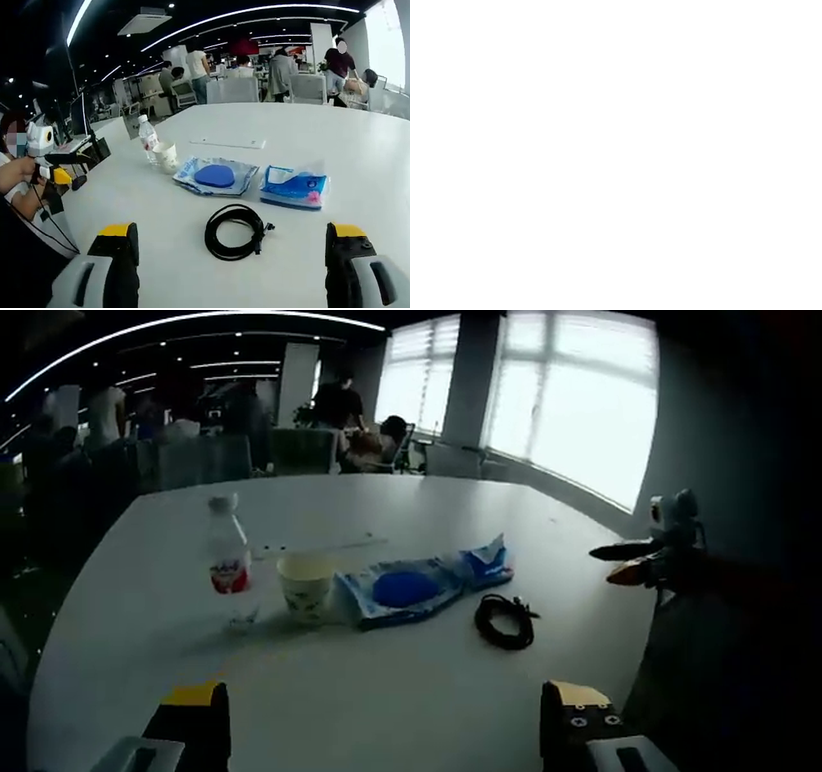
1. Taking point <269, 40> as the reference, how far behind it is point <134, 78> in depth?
88.5 centimetres
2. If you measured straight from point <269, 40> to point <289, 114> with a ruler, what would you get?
556.2 centimetres
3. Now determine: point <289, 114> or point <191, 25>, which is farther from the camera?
point <191, 25>
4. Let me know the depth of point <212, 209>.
34.0 centimetres
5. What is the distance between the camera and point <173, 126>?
92.8 centimetres
